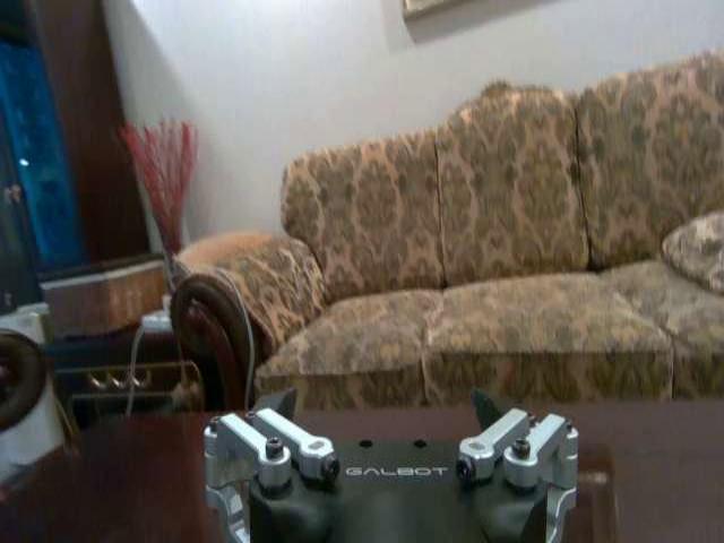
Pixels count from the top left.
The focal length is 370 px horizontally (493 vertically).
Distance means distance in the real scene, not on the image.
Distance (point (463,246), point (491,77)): 0.7 metres
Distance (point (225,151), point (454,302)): 1.6 metres
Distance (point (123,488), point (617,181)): 1.6 metres
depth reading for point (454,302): 1.2 metres
